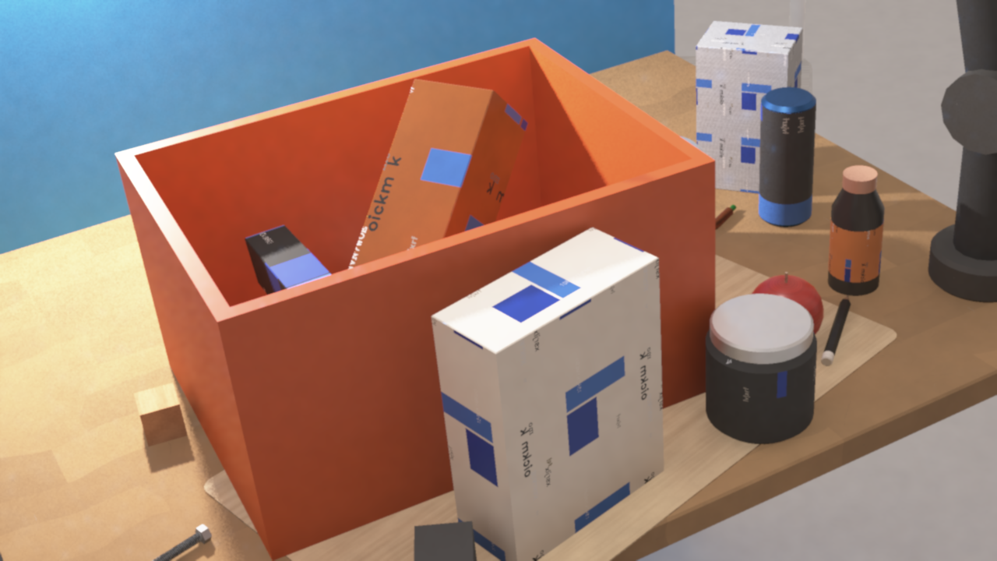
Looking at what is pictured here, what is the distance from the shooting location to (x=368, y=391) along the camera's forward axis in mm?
1028

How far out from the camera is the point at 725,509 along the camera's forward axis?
109.3cm

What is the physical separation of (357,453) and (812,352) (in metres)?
0.36

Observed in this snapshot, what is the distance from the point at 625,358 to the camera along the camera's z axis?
102.1 cm

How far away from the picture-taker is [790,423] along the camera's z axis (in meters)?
1.11

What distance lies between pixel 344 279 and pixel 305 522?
8.08 inches

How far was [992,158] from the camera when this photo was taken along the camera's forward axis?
1213 millimetres

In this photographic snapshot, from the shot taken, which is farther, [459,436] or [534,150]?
[534,150]

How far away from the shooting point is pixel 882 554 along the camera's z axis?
216.0 centimetres

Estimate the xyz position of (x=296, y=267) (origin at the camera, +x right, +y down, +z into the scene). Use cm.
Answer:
(-16.0, -1.0, 110.5)

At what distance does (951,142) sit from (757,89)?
6.623 ft

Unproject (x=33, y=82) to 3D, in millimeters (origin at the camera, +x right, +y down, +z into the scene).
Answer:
(-477, -203, 1433)

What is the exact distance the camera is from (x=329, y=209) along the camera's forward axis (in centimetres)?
128.0

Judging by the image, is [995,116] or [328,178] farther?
[328,178]

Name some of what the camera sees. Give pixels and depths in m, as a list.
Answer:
- cube (160,414): 1.184 m
- box (553,393): 0.977 m

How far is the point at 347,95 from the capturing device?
4.055ft

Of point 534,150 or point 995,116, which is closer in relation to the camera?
point 995,116

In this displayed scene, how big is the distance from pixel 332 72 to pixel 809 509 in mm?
1137
